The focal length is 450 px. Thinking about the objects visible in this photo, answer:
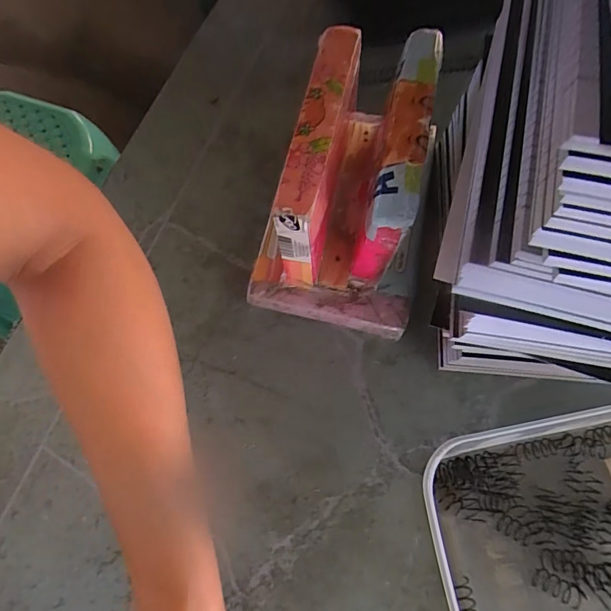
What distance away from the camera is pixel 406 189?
0.819 ft

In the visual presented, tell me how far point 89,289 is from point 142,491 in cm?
10.2

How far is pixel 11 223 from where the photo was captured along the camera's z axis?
0.648 feet

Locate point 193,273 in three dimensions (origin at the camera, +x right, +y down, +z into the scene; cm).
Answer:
(-9.1, -2.6, 36.4)

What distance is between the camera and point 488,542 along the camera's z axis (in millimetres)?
290

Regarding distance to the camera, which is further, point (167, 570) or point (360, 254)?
point (360, 254)

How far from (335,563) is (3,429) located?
9.64 inches

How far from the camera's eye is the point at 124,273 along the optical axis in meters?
0.232

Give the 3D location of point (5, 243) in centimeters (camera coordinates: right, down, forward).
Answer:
(-13.4, -2.8, 19.9)

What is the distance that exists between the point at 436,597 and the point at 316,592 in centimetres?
7.5

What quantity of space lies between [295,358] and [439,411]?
0.367 ft

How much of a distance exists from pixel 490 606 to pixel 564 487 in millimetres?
90

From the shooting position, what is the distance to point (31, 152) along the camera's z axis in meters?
0.217

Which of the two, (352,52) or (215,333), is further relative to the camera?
(215,333)

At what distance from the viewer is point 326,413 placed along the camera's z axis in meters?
0.324

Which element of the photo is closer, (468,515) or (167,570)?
(167,570)

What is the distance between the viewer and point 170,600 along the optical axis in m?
0.202

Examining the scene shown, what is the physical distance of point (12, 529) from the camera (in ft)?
0.958

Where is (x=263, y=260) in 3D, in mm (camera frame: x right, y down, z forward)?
(-32, -35, 342)

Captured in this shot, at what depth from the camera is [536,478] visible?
298mm

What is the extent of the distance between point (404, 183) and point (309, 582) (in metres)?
0.252
